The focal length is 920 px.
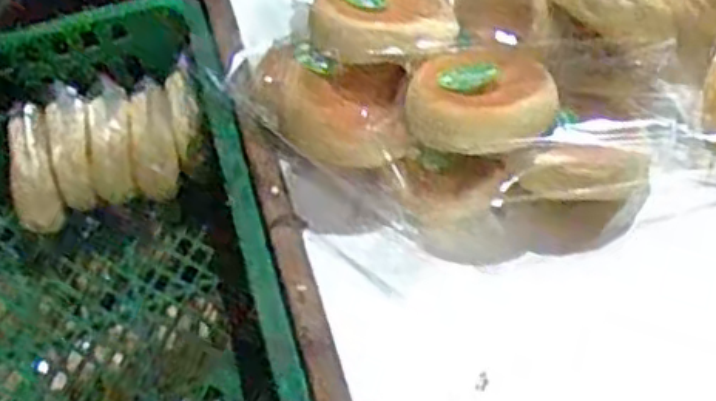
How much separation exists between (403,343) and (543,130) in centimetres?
15.5

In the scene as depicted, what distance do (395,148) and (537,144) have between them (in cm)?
8.8

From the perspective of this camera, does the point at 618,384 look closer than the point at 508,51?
Yes

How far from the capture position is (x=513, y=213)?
569mm

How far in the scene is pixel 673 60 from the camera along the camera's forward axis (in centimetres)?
58.1

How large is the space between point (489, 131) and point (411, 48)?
71mm

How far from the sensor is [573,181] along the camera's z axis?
0.564 m

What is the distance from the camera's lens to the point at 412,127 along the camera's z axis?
0.569m

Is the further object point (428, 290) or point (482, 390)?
point (428, 290)

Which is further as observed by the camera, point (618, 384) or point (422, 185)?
point (422, 185)

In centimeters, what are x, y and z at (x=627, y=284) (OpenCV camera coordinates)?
(16.5, 5.2, 55.1)

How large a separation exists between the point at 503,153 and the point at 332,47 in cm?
12.6

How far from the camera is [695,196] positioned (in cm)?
57.5

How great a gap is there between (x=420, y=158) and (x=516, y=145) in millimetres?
60

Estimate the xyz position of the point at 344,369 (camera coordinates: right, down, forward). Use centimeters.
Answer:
(-0.7, 9.6, 52.9)

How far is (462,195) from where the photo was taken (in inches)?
22.57

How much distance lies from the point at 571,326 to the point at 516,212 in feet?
0.264

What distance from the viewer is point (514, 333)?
1.774 feet

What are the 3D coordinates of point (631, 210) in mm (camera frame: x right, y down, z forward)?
(174, 6, 573)

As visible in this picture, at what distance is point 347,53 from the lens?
0.584 meters

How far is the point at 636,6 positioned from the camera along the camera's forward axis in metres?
0.569
